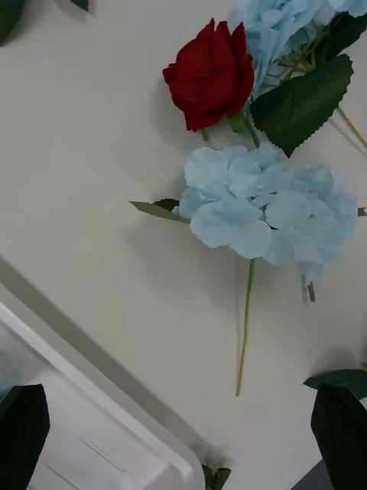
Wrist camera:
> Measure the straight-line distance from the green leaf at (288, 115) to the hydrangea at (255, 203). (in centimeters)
9 cm.
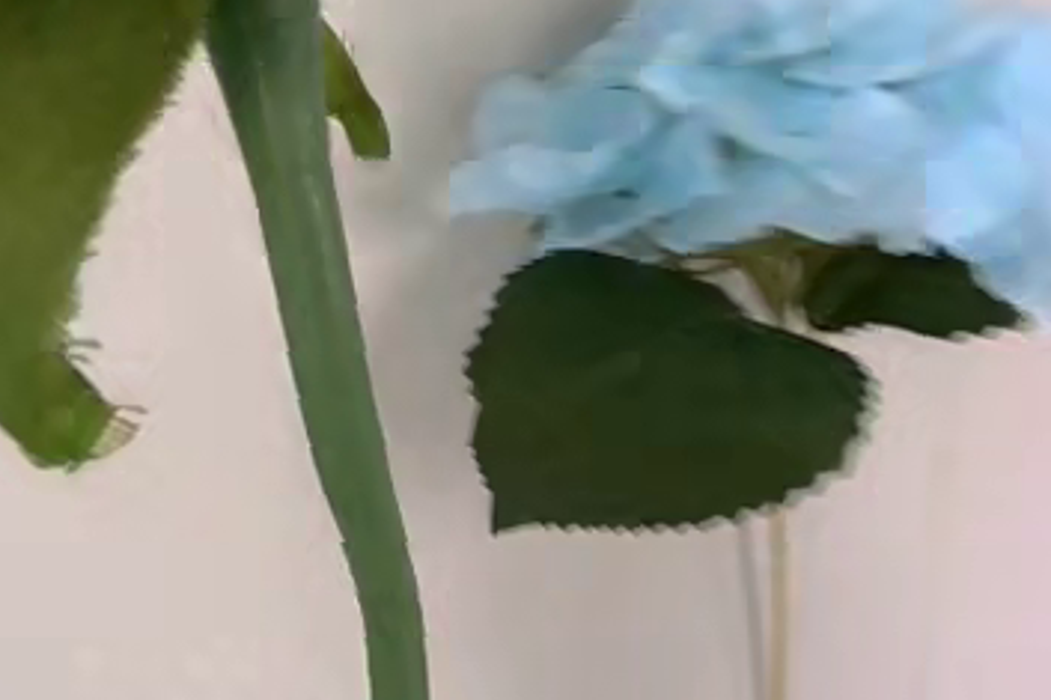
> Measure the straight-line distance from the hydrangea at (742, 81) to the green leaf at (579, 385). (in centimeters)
8 cm.
